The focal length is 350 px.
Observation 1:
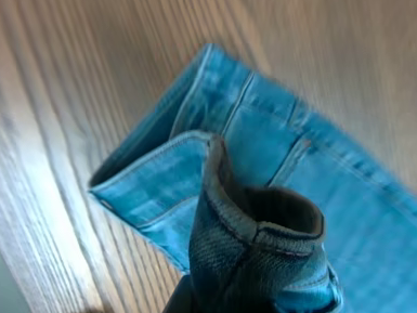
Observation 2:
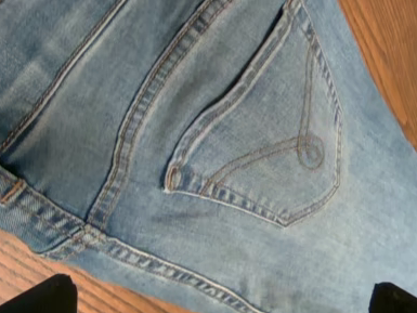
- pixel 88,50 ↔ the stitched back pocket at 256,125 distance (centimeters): 12.4
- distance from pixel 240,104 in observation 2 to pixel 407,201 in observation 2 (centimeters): 26.0
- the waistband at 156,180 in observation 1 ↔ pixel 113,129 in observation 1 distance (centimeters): 5.4
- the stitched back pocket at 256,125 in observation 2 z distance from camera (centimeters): 25.8
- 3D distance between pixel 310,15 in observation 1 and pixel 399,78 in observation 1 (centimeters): 9.0
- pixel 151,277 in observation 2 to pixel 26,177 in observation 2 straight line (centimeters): 10.2
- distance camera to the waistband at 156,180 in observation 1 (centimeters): 29.1
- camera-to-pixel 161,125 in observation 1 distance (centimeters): 28.7
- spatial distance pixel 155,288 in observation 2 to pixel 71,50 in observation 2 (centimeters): 15.8
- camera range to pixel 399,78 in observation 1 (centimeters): 28.3
